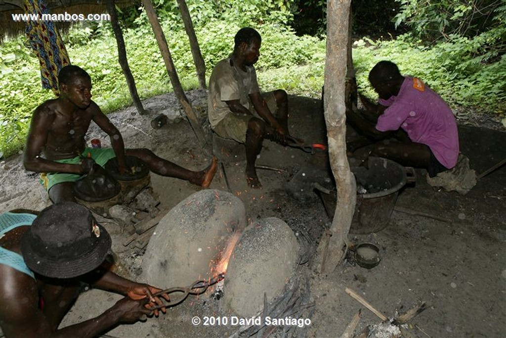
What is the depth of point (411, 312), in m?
2.826
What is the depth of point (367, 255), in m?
3.350
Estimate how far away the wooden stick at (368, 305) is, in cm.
292.2
